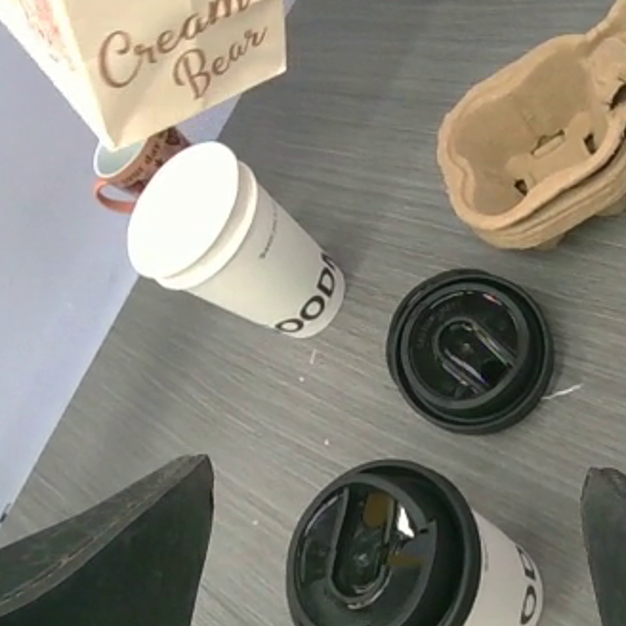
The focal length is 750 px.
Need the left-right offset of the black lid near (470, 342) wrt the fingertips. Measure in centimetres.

Right 3.6 centimeters

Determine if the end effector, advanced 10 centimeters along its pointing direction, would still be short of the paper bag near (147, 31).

Yes

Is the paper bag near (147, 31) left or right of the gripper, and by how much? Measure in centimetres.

Left 12.2 centimeters

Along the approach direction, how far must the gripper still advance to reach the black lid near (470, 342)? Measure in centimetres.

20.1 centimeters

